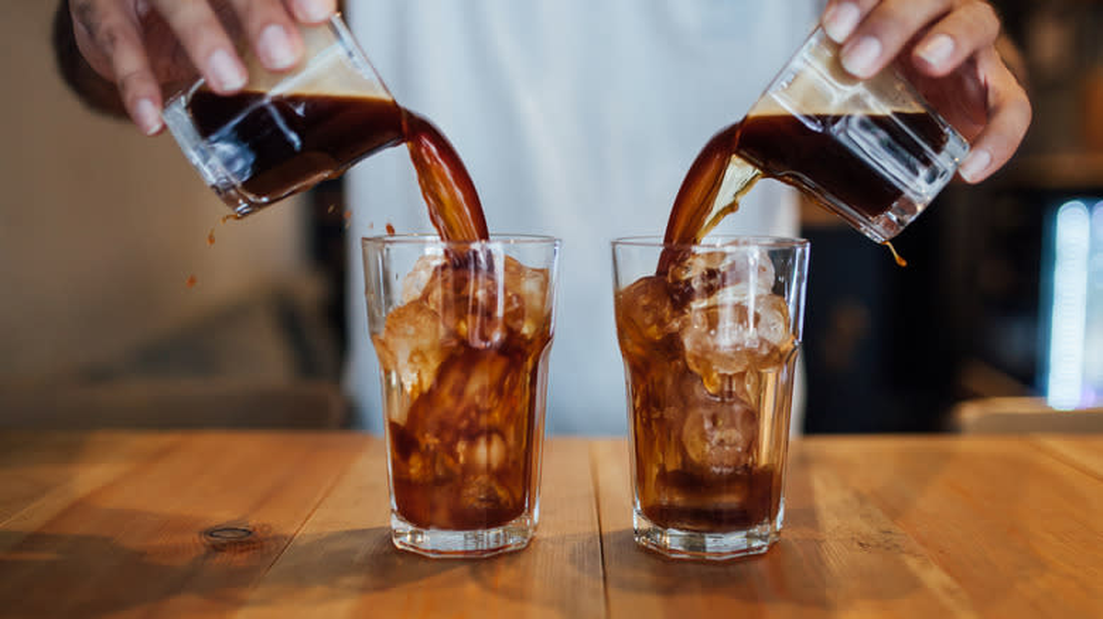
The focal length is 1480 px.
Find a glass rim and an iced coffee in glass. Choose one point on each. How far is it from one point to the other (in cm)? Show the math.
Glass rim: at (717, 242), depth ~ 67.6 cm
Iced coffee in glass: at (709, 387), depth ~ 64.0 cm
Offset across the image ~ 6.5 cm
Depth offset = 67.6 - 64.0 = 3.6 cm
Total distance = sqrt(offset across the image**2 + depth offset**2) = sqrt(6.5**2 + 3.6**2) = 7.4 cm
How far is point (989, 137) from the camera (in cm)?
70.5
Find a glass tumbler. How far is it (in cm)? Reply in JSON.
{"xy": [461, 386], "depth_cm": 64.4}
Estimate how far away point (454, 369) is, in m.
0.643
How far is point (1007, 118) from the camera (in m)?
0.706
